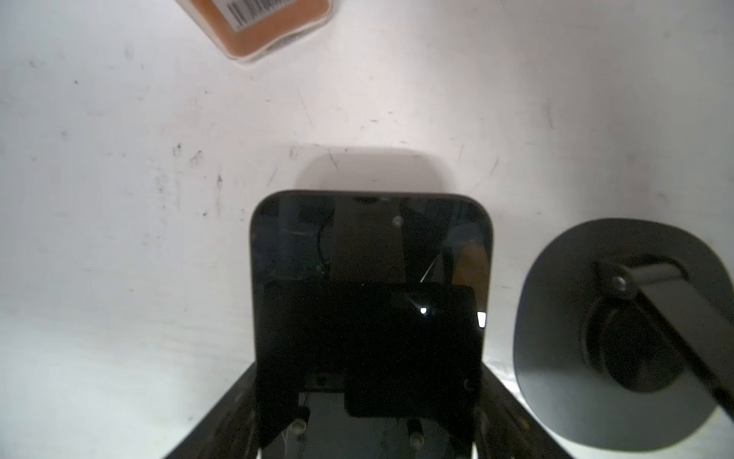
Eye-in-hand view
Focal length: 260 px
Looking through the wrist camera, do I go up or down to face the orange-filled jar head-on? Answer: up
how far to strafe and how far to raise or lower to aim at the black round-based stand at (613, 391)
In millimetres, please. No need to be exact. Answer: right: 93 millimetres, then down: 8 millimetres
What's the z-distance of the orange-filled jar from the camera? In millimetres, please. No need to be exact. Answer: roughly 79 millimetres
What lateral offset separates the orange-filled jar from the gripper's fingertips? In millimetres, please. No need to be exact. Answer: left: 34 millimetres
